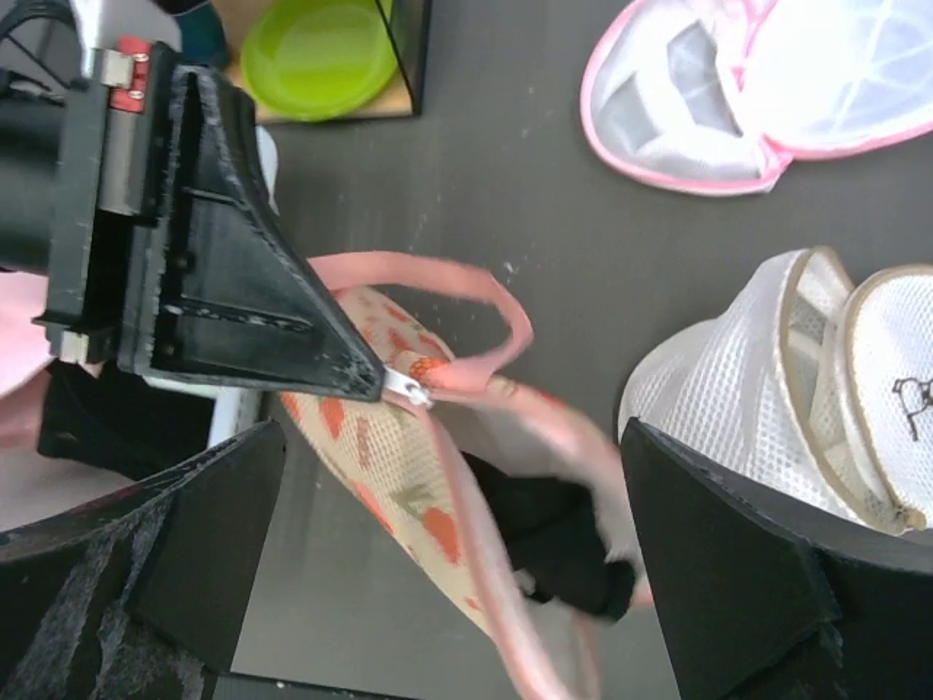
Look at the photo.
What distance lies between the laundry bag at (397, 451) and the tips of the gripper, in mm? 80 millimeters.
